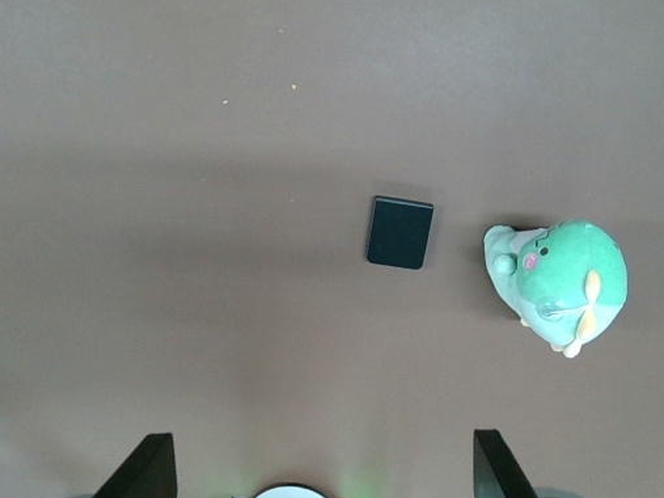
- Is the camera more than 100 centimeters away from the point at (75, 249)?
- No.
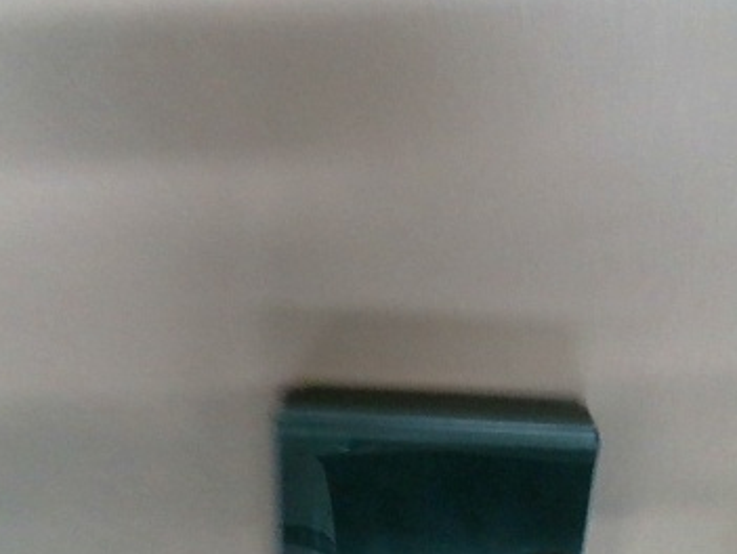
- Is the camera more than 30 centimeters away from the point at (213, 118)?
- No.
